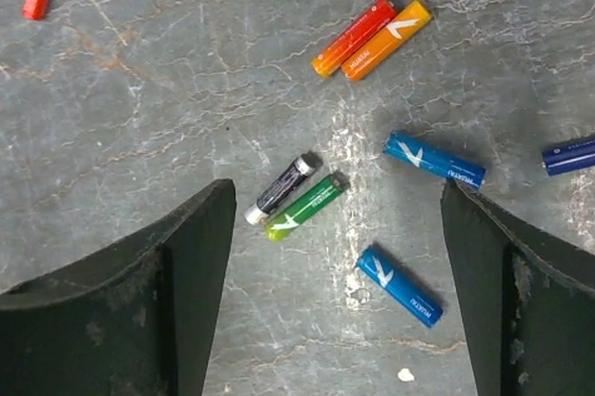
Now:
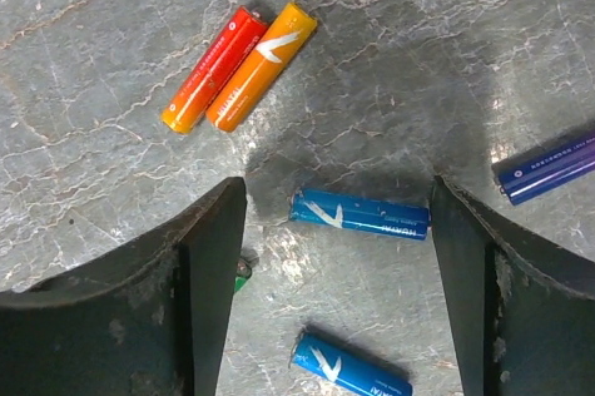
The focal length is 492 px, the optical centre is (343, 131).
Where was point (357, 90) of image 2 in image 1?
[449, 71]
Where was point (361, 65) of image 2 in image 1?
[456, 53]
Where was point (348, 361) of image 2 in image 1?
[398, 276]
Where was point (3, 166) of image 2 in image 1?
[194, 80]
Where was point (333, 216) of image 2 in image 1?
[415, 155]
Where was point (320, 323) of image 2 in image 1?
[383, 244]
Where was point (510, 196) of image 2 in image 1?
[548, 167]
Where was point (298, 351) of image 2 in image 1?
[363, 257]
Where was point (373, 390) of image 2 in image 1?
[412, 301]
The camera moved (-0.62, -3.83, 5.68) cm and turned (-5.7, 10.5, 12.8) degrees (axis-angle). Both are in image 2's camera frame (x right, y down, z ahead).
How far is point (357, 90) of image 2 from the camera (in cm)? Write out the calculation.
Same point in image 1: (449, 71)
Lens distortion: small
Without the rotation = (449, 71) rotated by (5.7, -10.5, -12.8) degrees = (338, 10)
Parallax in y = 10 - 90 = -80 px
Pixels from centre = 10 - 131 = -121 px
Depth = (focal length · move down - pixels from centre · move ahead) / parallax = (492 · (-3.83) - (-121) · 5.68) / (-80) = (-1884.36 - (-687.28)) / (-80) = -1197.08 / (-80) = 15.0 cm
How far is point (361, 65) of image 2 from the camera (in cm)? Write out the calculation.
Same point in image 1: (456, 53)
Lens distortion: small
Without the rotation = (456, 53) rotated by (5.7, -10.5, -12.8) degrees = (341, -9)
Parallax in y = -9 - 65 = -74 px
Pixels from centre = -9 - 131 = -140 px
Depth = (focal length · move down - pixels from centre · move ahead) / parallax = (492 · (-3.83) - (-140) · 5.68) / (-74) = (-1884.36 - (-795.2)) / (-74) = -1089.16 / (-74) = 14.7 cm
